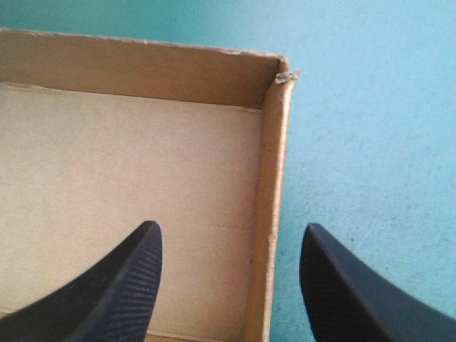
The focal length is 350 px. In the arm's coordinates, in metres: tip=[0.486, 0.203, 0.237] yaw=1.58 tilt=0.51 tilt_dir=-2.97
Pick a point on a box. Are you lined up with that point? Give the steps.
Box: at (127, 132)
Where the gripper would land: (244, 224)
Offset right in the picture ≈ -0.093 m
Offset up in the picture ≈ 0.070 m
Picture right, in the arm's axes = (cos(yaw), sin(yaw)) = (cos(1.58), sin(1.58)) = (-0.009, 1.000)
Picture up, in the arm's axes = (-sin(yaw), cos(yaw)) = (-1.000, -0.009)
Move = offset right · picture right + offset up · picture up = -0.093 · (-0.009, 1.000) + 0.070 · (-1.000, -0.009) = (-0.069, -0.094) m
Goal = tip + move = (0.486, 0.203) + (-0.069, -0.094) = (0.417, 0.109) m
Length of the move = √((-0.069)² + (-0.094)²) = 0.117 m
Lined up (within 0.02 m)? 0.117 ≥ 0.02, so no
